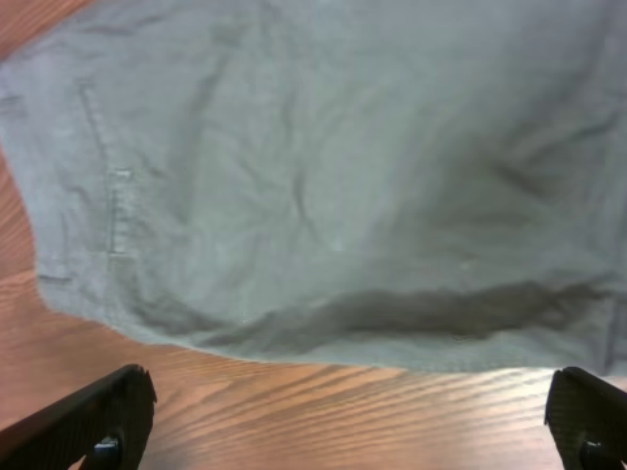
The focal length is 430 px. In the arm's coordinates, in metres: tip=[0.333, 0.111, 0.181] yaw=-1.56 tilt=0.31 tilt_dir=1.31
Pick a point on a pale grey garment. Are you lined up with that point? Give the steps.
Pale grey garment: at (427, 184)
Where the gripper would land: (440, 190)
Error right in the image ≈ -0.008 m
Error up in the image ≈ 0.003 m
Image right, in the arm's axes = (cos(yaw), sin(yaw)) = (cos(-1.56), sin(-1.56)) = (0.011, -1.000)
Image up, in the arm's axes = (-sin(yaw), cos(yaw)) = (1.000, 0.011)
Move = error right × image right + error up × image up = -0.008 × (0.011, -1.000) + 0.003 × (1.000, 0.011) = (0.003, 0.008) m
Target = tip + move = (0.333, 0.111) + (0.003, 0.008) = (0.336, 0.119) m
Distance to move = √(0.003² + 0.008²) = 0.009 m
Lined up (within 0.02 m)? 0.009 < 0.02, so yes
